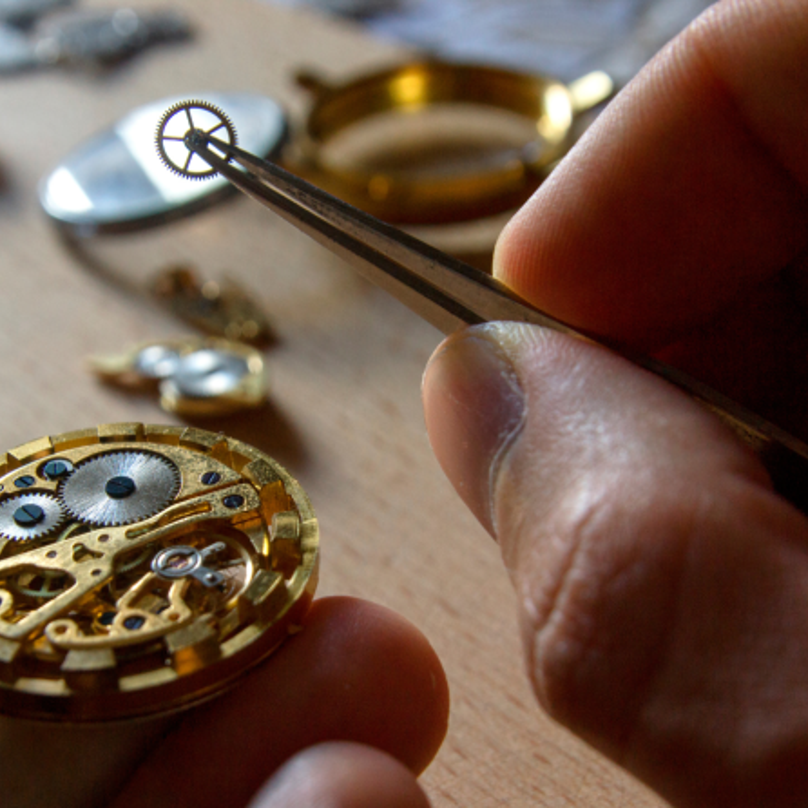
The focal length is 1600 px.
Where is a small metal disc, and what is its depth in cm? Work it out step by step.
Pixel: (138, 169)
Edge pixels: (44, 209), (283, 113)
Apparent size = √((283 − 44)² + (209 − 113)²) = 258 px
True size ≈ 2.9 cm
Depth = focal length × true size / apparent size = 1600 × 2.9 / 258 = 18.0 cm
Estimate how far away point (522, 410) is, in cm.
10.9
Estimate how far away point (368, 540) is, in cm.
14.1
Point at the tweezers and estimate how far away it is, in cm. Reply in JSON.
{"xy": [778, 448], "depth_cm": 11.2}
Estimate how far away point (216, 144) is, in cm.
12.3
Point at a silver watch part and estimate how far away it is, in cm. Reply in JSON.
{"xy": [120, 488], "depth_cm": 11.7}
